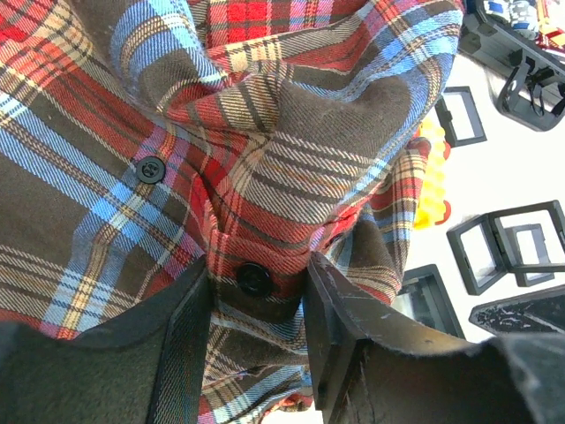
From where the picture was taken, the point at (512, 41) is about 45.9 cm away.
Measured point to point, the point at (262, 271) and the point at (512, 41) are 48.5 cm apart.
From the camera, the point at (474, 217) is more distant than the point at (273, 110) by 30.5 cm.
In this photo, of the point at (220, 271) and the point at (112, 147), the more distant one is the point at (112, 147).
The camera sees the point at (229, 397) at a depth of 19.6 cm.
The z-distance from the camera to the point at (262, 271) is 12.7 cm.
The Euclidean distance from the point at (112, 147) to the point at (229, 397) measures 13.7 cm.
The real-world distance between the point at (474, 217) and the point at (273, 110) is approximately 37.3 cm.
